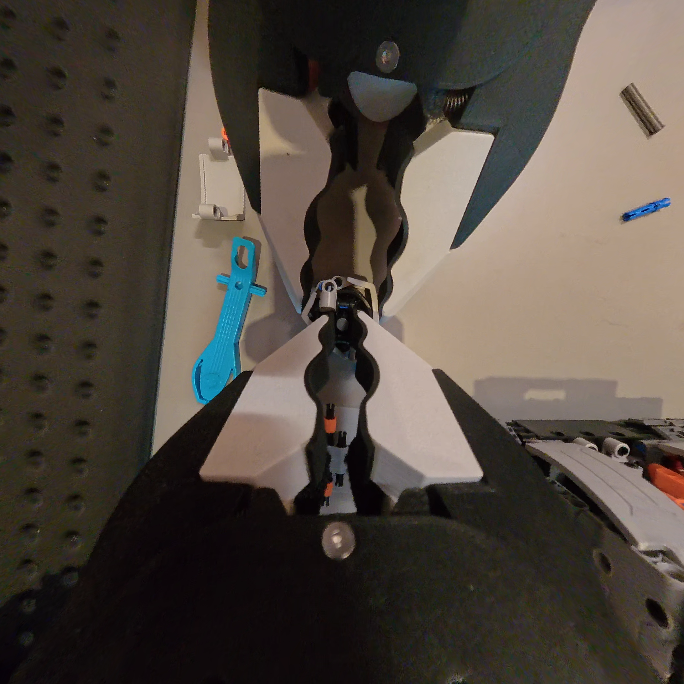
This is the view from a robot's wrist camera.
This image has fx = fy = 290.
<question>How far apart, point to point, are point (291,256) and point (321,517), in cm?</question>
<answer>Around 10.4 cm.</answer>
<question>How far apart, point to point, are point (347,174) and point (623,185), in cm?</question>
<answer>Around 16.4 cm.</answer>
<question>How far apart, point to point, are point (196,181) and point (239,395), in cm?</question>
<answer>Around 14.4 cm.</answer>
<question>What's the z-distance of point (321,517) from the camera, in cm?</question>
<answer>Around 5.3 cm.</answer>
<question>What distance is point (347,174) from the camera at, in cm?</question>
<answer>Around 16.6 cm.</answer>
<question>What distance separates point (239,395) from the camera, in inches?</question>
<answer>Around 3.3 in.</answer>
